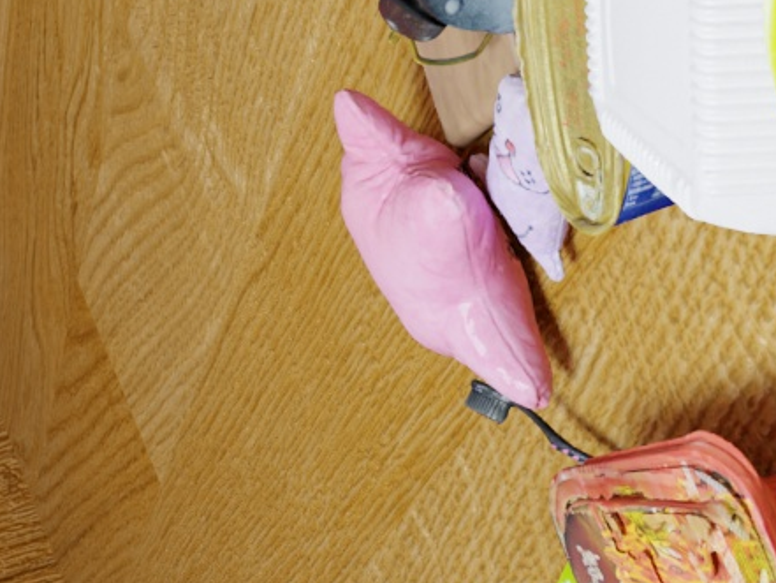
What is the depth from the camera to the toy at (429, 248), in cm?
85.6
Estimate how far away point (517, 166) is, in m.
0.775
